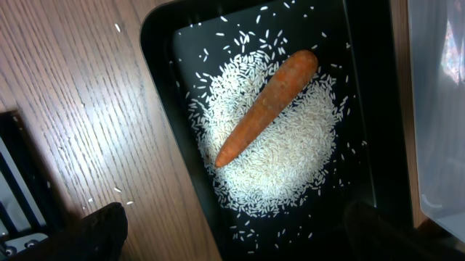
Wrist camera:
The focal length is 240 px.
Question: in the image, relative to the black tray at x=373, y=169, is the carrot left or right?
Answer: left

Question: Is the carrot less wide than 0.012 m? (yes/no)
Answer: no

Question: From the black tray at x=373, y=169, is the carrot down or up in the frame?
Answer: up

